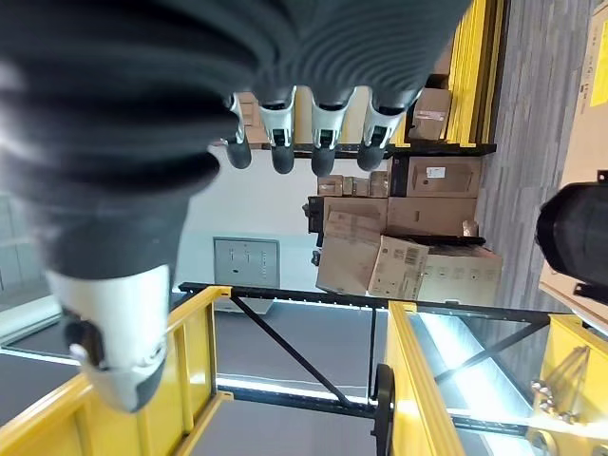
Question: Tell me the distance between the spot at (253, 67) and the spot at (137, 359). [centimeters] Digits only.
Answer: 7.6

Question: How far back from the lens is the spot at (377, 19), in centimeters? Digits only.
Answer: 7.4

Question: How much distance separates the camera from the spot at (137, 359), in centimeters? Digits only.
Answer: 7.8

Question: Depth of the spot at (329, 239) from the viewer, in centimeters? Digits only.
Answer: 165.3

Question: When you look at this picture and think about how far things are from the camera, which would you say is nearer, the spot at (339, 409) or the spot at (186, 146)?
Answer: spot at (186, 146)

